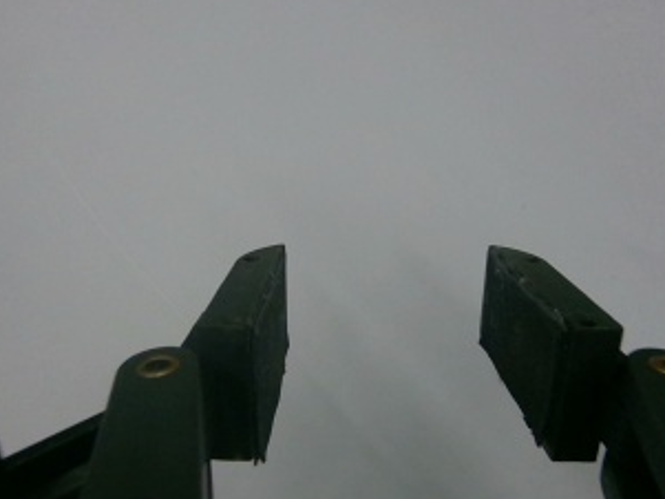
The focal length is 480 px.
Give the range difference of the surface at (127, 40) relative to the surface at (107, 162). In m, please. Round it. 0.05
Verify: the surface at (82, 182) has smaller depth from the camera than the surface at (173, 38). Yes.
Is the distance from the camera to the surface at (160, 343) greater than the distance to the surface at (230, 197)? No.
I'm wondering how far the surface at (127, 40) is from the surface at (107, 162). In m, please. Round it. 0.09
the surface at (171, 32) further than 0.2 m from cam Yes.
